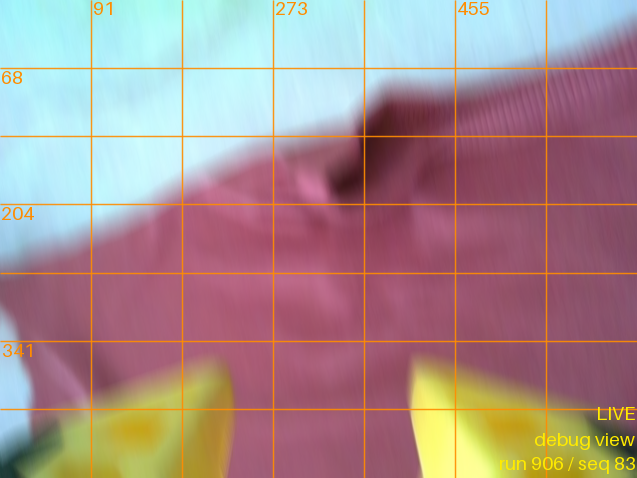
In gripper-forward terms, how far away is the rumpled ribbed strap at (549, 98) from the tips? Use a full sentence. To be level with the rumpled ribbed strap at (549, 98), the gripper must still advance 2.7 in.
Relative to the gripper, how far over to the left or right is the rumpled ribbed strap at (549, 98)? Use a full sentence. Lining my fingers up with the rumpled ribbed strap at (549, 98) takes a sideways move of 3.0 in to the right.
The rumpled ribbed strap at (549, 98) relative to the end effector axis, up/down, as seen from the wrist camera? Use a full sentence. In the end effector frame, the vertical misalignment between the approach axis and the rumpled ribbed strap at (549, 98) is 2.3 in up.
